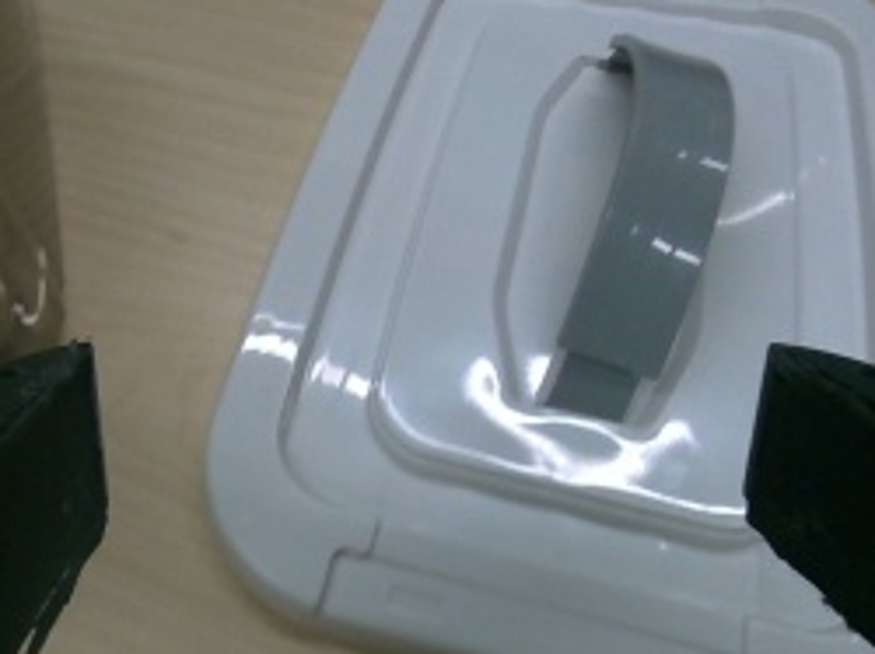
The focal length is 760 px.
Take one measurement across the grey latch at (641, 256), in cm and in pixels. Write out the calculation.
Actual size ≈ 9.4 cm
Edges: (611, 419), (679, 54)
Apparent size = sqrt((679 - 611)^2 + (419 - 54)^2) = 371 px
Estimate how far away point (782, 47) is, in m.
0.250
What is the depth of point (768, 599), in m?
0.167
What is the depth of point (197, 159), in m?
0.241
